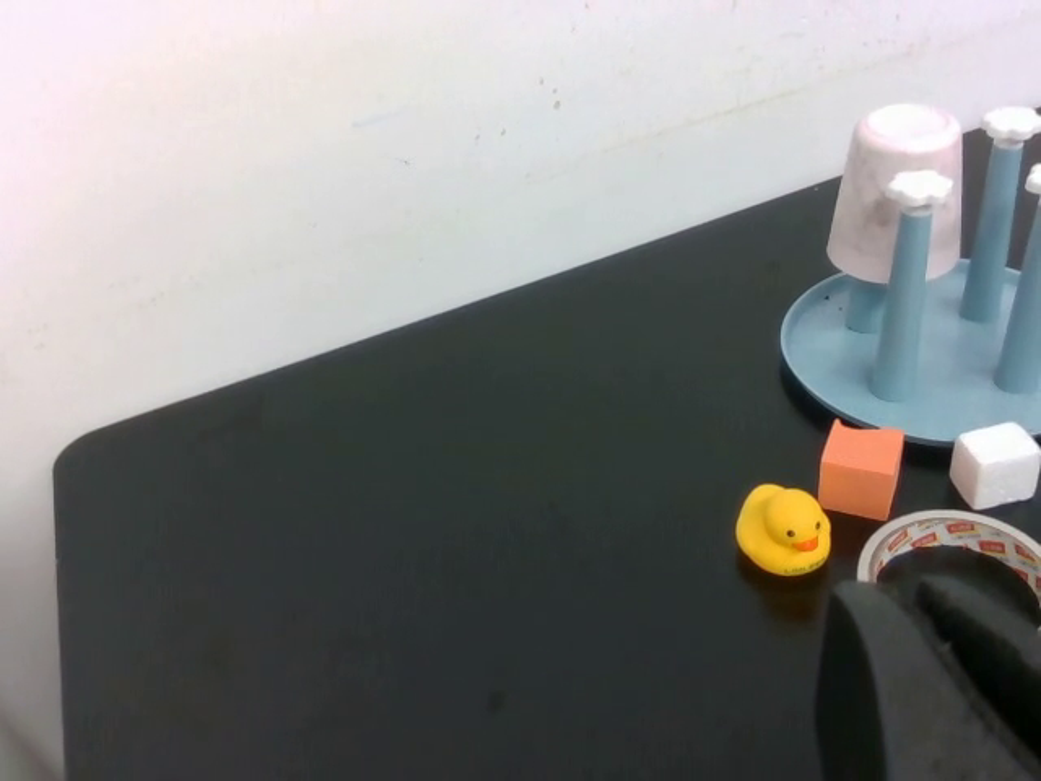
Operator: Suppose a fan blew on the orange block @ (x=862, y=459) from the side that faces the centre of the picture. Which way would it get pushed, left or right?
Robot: Right
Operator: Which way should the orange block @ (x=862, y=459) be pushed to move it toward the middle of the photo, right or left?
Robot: Left
